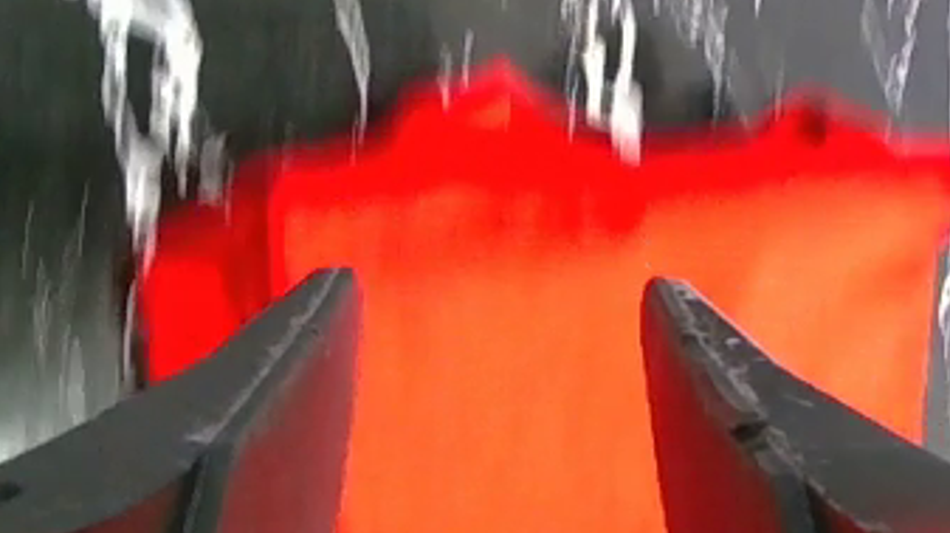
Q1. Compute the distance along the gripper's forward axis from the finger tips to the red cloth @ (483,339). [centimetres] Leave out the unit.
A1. 3.7

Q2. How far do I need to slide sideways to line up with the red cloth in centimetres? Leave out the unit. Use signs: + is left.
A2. 0.5

